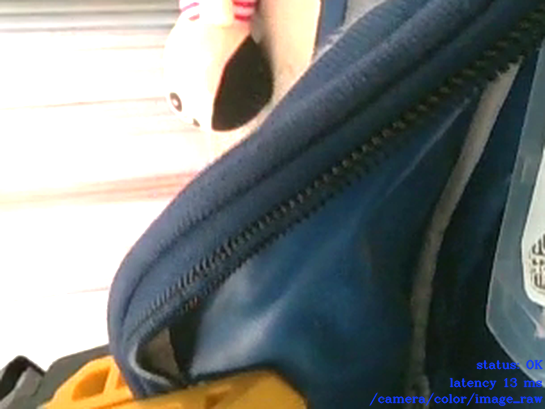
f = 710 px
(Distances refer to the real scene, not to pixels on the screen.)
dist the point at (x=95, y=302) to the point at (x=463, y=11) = 73.9 cm
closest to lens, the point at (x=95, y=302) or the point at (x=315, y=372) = the point at (x=315, y=372)
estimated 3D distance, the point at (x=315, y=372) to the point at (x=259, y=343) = 1.5 cm
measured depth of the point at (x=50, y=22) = 86.3 cm
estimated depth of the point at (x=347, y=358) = 16.1 cm
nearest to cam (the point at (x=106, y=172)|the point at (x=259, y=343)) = the point at (x=259, y=343)
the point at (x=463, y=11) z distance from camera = 11.2 cm
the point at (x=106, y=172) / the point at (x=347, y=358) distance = 71.9 cm
